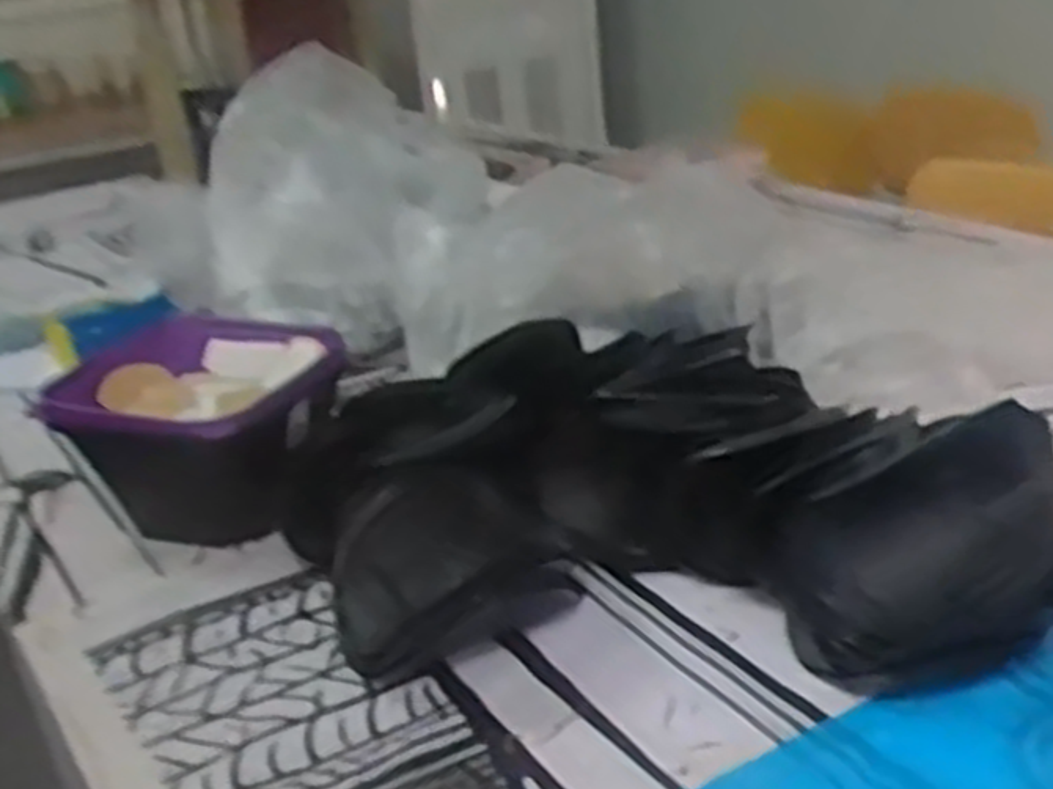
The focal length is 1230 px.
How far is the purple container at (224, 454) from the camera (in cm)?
97.8
